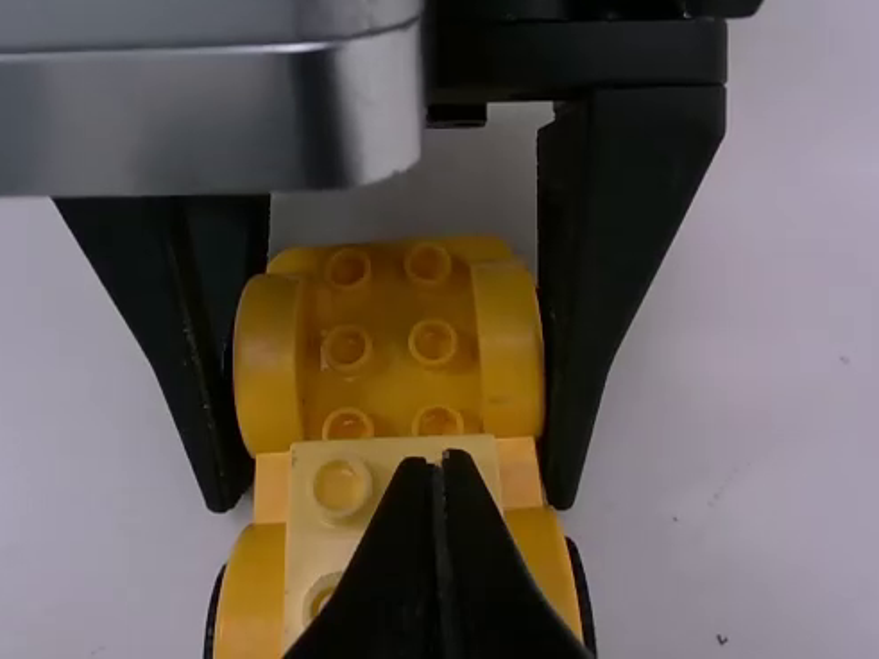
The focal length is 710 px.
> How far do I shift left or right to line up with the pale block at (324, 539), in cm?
Left 1.6 cm.
